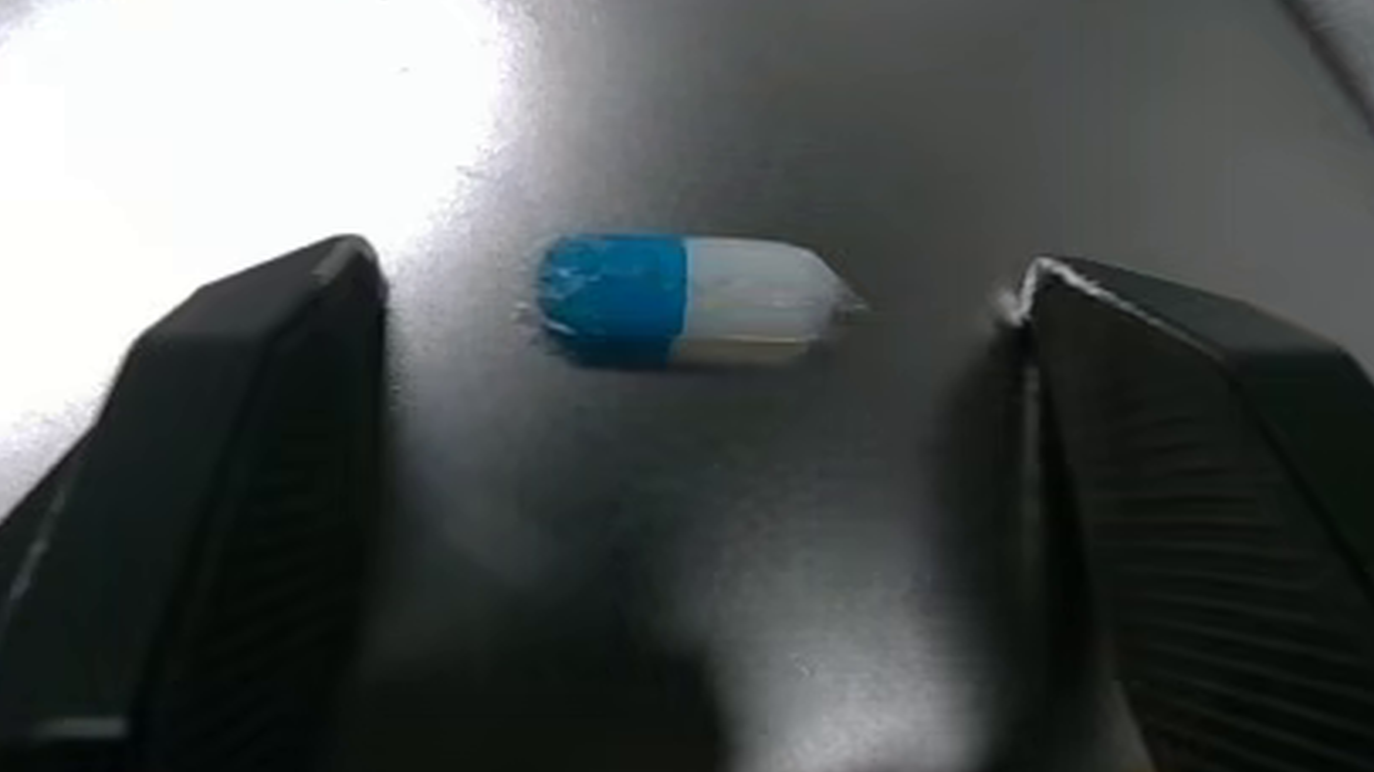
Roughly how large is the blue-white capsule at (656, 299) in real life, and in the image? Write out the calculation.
Actual span ≈ 2.5 cm
Opposite edges: (539, 299), (854, 299)
Span in the image = 854 - 539 = 315 px
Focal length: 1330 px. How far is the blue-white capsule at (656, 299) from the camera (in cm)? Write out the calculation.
Distance = focal length × actual span / span in the image = 1330 × 2.5 / 315 = 10.6 cm
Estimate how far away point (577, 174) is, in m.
0.108
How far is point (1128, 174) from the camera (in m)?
0.112
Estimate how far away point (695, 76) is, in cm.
11.2
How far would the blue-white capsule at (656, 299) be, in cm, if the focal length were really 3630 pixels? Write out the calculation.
Distance = focal length × actual span / span in the image = 3630 × 2.5 / 315 = 28.8 cm
